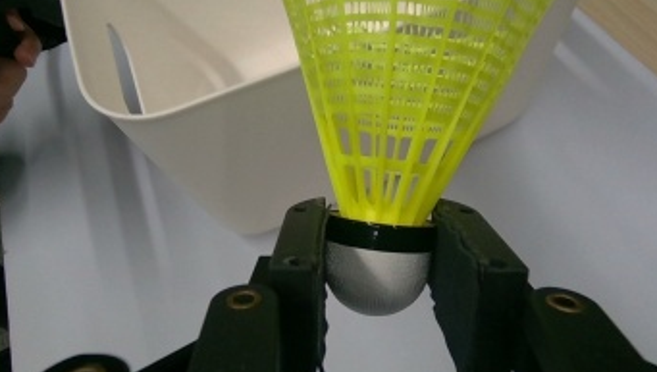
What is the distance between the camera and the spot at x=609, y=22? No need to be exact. 38cm
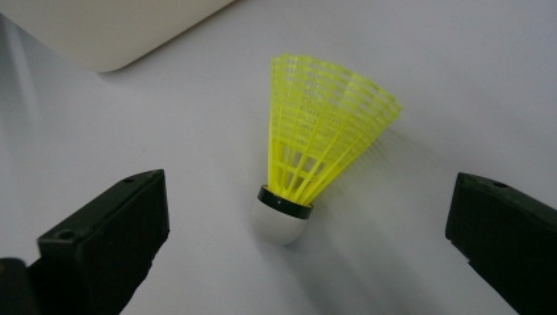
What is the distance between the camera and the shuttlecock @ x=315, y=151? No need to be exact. 12cm
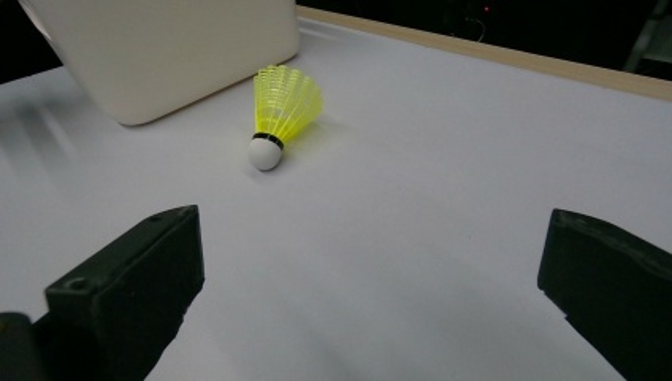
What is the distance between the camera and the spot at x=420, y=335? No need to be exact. 17cm
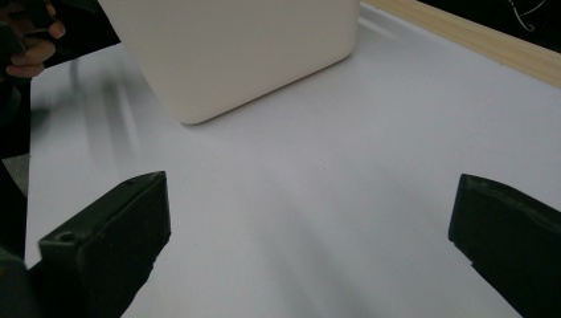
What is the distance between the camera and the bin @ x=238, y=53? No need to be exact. 27cm
